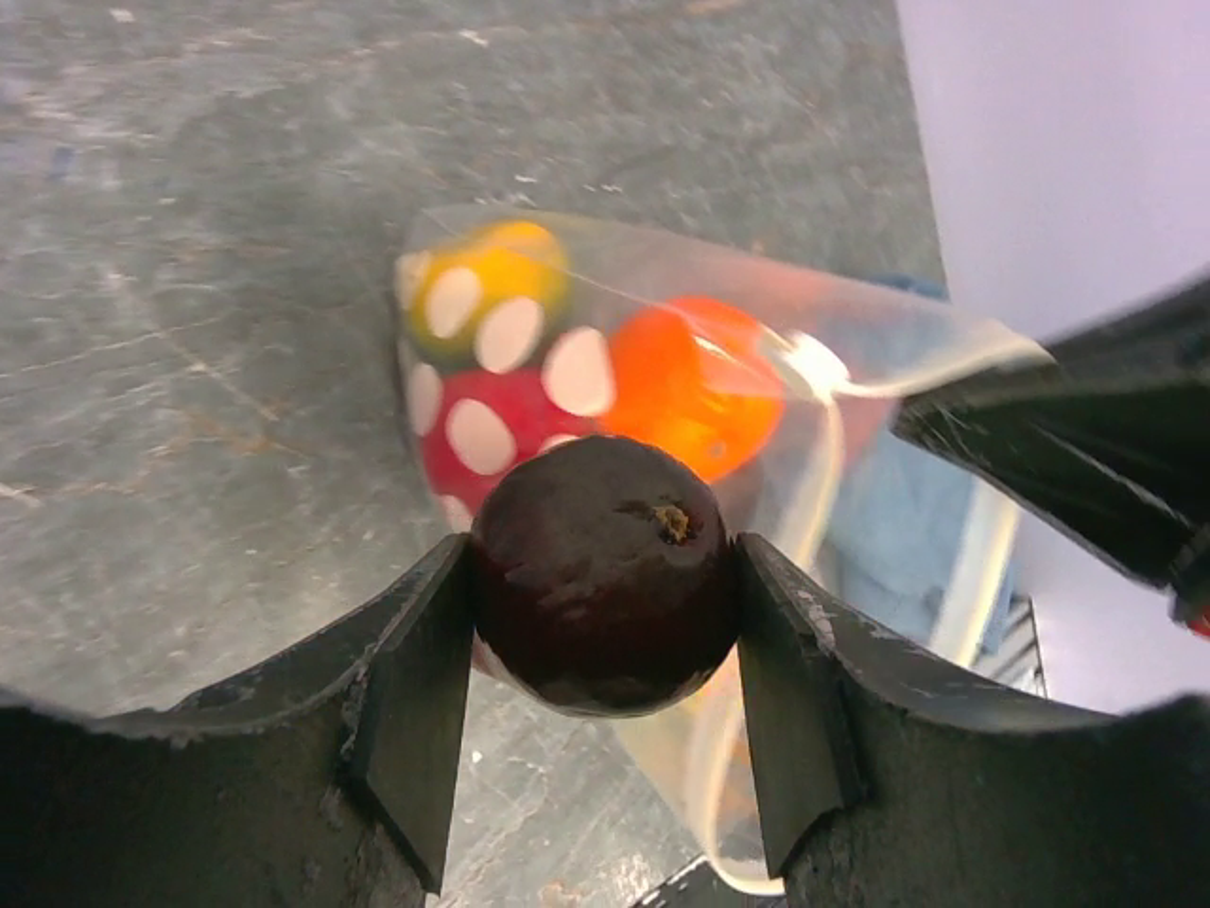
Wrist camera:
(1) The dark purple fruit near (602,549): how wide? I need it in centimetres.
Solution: 4.6cm.
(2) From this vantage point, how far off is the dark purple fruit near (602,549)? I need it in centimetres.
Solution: 12.5cm.
